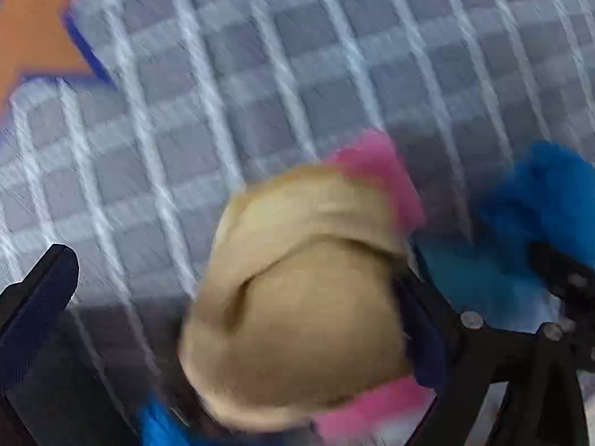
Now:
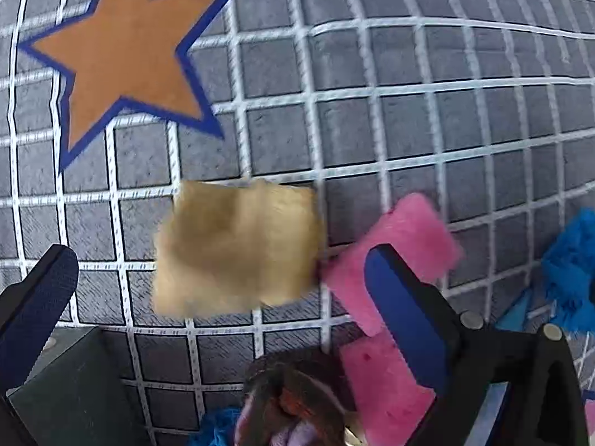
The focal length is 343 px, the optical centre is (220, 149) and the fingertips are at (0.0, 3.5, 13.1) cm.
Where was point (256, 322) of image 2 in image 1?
[184, 273]
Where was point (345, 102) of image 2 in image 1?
[224, 14]
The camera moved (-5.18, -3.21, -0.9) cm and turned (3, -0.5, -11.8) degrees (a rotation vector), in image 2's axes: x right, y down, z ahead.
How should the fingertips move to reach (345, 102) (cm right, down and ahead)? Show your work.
Match in image 1: (224, 14)
Lens distortion: small
Corrected for the turn = (224, 14) rotated by (-3, 0.5, 11.8) degrees = (252, 38)
Disparity in x = 252 - 345 = -93 px
Pixels from centre = 252 - 220 = 32 px
Depth = (focal length · move right - pixels from centre · move ahead) / disparity = (343 · (-5.18) - 32 · (-0.9)) / (-93) = (-1776.74 - (-28.8)) / (-93) = -1747.94 / (-93) = 18.8 cm
Right of the camera ≈ 7.2 cm
Down from the camera ≈ -2.7 cm
From the fingertips = (right, down, depth) - fingertips = (7.2, -2.7, 18.8) - (0.0, 3.5, 13.1) = (7.2, -6.2, 5.7) cm
Between the fingers? no
